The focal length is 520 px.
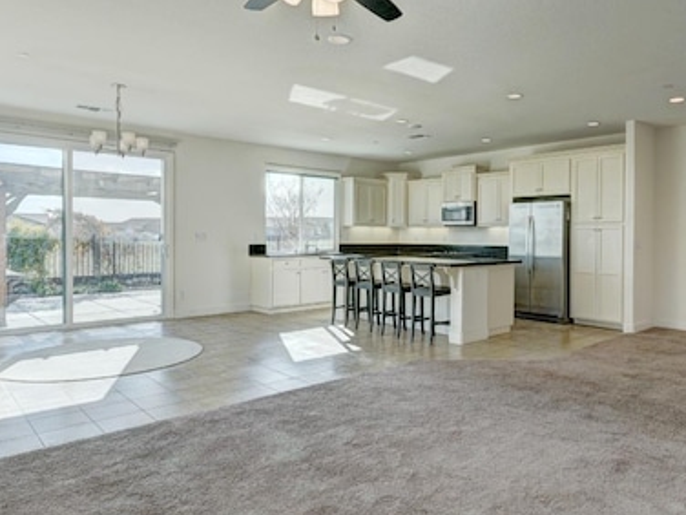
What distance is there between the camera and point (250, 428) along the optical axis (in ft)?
11.7

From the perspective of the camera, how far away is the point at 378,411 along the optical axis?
3777 mm

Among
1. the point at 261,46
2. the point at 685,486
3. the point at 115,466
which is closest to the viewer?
the point at 685,486

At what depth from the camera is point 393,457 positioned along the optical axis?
3.02 meters

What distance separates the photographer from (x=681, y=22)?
3.21 metres

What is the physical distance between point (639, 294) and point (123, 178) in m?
7.35

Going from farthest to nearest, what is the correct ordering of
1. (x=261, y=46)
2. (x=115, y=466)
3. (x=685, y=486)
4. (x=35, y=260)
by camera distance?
(x=35, y=260), (x=261, y=46), (x=115, y=466), (x=685, y=486)

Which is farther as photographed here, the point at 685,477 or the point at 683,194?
the point at 683,194

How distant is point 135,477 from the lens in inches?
116

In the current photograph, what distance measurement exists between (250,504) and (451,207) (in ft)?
23.4

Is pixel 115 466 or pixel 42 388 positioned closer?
pixel 115 466

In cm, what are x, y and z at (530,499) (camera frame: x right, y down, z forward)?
(91, 117, 244)

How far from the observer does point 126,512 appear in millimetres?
2599

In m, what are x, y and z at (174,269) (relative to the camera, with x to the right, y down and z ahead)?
(-2.42, 0.16, 8.24)

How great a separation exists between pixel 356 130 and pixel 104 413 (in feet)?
15.8

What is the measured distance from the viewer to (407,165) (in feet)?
34.7

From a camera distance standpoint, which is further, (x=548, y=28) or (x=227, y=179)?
(x=227, y=179)

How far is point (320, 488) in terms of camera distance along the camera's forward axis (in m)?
2.70

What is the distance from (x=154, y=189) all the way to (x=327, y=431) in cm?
580

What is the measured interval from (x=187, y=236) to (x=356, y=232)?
10.7 ft

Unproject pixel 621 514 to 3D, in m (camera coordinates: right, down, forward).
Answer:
(1.28, 1.18, 2.26)

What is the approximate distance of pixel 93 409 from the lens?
4098 millimetres

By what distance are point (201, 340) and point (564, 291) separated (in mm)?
4920
